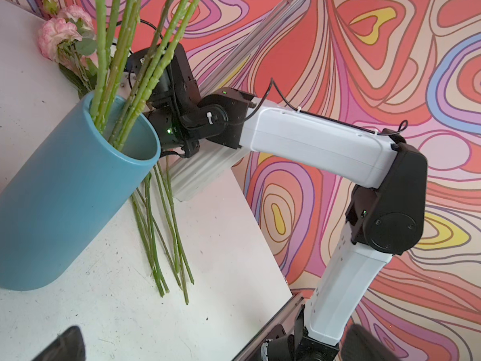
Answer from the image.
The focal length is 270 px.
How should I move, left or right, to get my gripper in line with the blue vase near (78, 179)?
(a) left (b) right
(a)
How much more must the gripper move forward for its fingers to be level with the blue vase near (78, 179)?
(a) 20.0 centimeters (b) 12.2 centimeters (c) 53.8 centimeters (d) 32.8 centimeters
(b)
